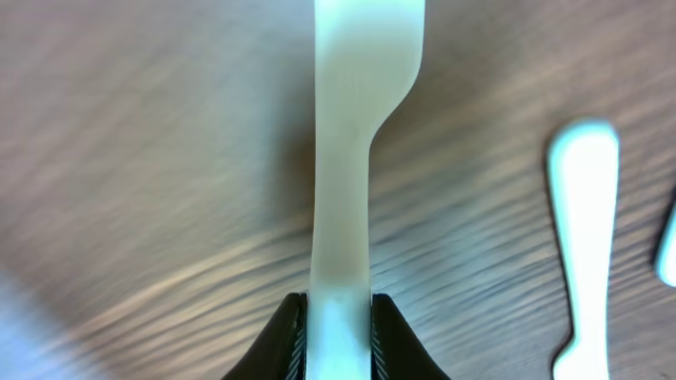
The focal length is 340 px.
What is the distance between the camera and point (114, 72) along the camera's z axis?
12.3cm

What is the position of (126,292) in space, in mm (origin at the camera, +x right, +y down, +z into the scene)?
(-95, 48, 155)

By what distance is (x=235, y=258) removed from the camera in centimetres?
14.6

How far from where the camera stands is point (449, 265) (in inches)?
5.57

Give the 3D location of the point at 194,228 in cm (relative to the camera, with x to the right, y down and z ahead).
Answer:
(-5.8, 1.7, 14.2)

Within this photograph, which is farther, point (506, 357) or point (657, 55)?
point (506, 357)

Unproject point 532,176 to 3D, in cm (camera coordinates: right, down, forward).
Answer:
(7.4, -0.4, 12.7)

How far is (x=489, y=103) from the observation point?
119 millimetres

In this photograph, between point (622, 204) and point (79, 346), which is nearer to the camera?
point (622, 204)

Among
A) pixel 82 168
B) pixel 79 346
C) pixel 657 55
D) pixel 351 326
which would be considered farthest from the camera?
pixel 79 346

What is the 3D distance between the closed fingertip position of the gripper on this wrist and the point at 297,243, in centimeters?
5.1

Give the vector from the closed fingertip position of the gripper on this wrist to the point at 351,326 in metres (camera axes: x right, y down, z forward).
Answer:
(0.005, 0.002, -0.004)

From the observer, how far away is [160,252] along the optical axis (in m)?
0.147

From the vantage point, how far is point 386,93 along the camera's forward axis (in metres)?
0.115

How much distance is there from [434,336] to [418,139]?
0.296ft

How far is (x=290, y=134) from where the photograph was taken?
4.99 inches

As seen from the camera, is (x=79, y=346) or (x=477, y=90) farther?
(x=79, y=346)

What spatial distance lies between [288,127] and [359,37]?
0.129 ft

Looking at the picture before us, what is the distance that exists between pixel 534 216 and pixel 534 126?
36mm

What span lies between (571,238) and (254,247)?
126 millimetres

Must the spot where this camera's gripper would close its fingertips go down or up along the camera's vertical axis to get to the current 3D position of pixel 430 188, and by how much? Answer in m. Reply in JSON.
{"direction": "up", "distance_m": 0.035}

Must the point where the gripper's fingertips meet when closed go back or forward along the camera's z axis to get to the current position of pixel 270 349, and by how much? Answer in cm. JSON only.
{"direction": "back", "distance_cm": 3.2}

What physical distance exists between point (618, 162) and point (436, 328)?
0.318 ft

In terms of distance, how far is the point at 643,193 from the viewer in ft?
0.417

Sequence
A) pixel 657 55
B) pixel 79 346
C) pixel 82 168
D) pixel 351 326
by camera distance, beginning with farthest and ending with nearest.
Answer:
pixel 79 346
pixel 82 168
pixel 657 55
pixel 351 326

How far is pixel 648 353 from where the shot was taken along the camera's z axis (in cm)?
15.0

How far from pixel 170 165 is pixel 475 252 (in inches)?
4.98
